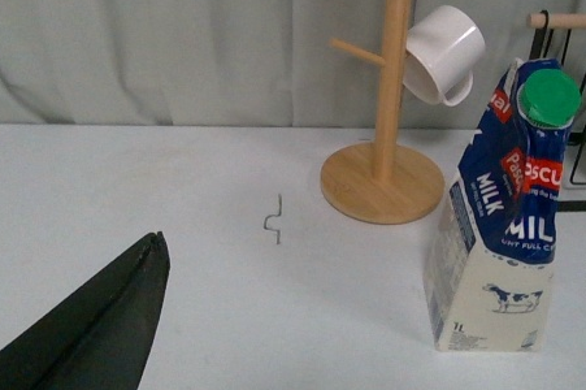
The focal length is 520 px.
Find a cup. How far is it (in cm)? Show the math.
Location: (446, 43)
Edges: (425, 102), (457, 10)
Apparent span = √((457 - 425)² + (102 - 10)²) = 97 px
Actual span ≈ 9.0 cm
Depth = focal length × actual span / apparent span = 520 × 9.0 / 97 = 48.2 cm
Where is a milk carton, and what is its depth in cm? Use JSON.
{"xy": [489, 271], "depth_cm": 31.3}
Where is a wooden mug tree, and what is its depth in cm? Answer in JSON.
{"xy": [382, 182], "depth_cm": 51.8}
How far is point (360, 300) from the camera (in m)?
0.411
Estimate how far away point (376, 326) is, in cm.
38.9
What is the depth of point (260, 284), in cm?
42.3
